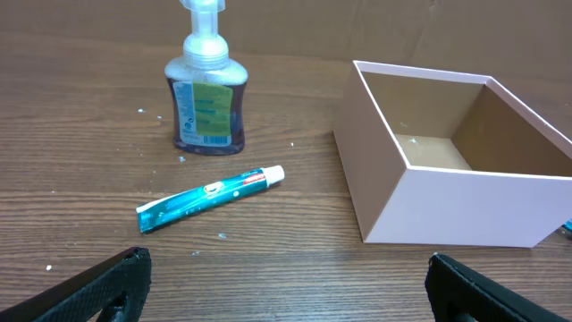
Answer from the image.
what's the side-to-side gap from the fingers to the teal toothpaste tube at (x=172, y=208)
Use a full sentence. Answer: Lining my fingers up with the teal toothpaste tube at (x=172, y=208) takes a sideways move of 105 millimetres to the left.
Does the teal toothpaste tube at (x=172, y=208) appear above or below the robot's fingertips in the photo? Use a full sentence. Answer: In the photo, the teal toothpaste tube at (x=172, y=208) is above the robot's fingertips.
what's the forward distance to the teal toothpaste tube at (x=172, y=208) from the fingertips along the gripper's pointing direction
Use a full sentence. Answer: The forward offset of the teal toothpaste tube at (x=172, y=208) from the gripper's fingertips along the gripper's pointing direction is 149 millimetres.
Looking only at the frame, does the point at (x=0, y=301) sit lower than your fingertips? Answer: Yes.
